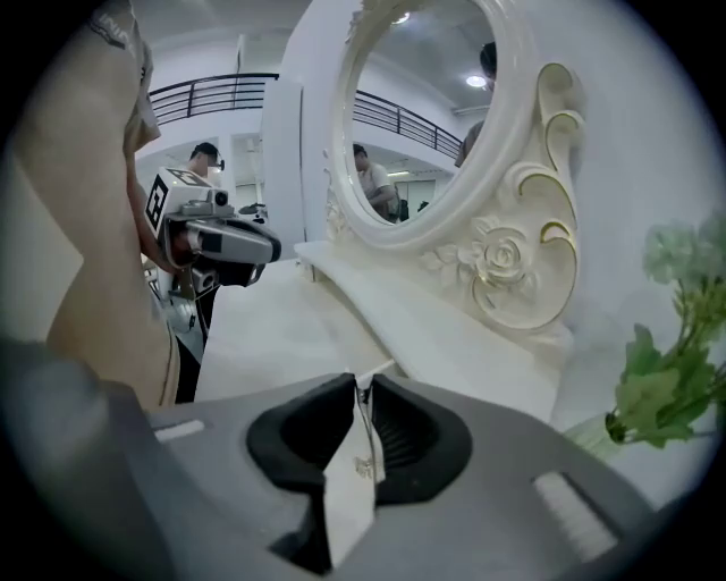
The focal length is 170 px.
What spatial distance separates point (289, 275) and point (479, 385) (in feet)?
1.98

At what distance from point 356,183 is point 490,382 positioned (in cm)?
53.5

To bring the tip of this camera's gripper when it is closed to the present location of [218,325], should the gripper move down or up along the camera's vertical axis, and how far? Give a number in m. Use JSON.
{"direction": "down", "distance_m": 0.031}

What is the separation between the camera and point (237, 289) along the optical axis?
48.0 cm

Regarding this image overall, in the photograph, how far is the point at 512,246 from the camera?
14.8 centimetres

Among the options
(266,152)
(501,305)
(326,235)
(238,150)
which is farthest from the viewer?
(238,150)

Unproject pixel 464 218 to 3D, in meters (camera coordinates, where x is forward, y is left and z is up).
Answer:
(0.197, -0.131, 0.094)

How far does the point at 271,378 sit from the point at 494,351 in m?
0.32

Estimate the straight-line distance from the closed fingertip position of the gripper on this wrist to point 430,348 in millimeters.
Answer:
109

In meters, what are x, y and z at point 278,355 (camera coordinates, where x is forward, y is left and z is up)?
(0.276, 0.153, -0.118)

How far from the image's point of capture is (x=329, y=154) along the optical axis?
1.484 feet

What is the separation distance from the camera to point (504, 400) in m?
0.12

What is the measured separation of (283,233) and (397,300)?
1139 mm

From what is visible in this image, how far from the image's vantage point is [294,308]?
0.41m

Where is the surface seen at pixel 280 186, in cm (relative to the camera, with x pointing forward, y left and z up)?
(97.6, 55.8, 68.8)

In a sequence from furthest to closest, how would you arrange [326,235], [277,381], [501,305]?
[326,235] → [277,381] → [501,305]

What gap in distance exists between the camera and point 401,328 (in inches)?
8.26

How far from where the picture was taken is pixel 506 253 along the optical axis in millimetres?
153

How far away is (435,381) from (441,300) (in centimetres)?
15.9

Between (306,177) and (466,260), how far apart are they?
112.6cm

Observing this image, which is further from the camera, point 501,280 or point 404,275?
point 404,275

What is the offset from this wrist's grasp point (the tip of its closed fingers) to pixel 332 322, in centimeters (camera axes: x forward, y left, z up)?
(25.5, 6.1, -1.9)

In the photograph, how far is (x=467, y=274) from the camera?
0.713 feet

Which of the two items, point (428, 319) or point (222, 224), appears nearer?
point (222, 224)

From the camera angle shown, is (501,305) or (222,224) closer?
(222,224)

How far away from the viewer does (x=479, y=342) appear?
0.18m

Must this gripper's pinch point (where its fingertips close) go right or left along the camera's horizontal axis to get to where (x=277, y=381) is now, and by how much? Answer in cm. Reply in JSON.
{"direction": "left", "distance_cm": 12.9}
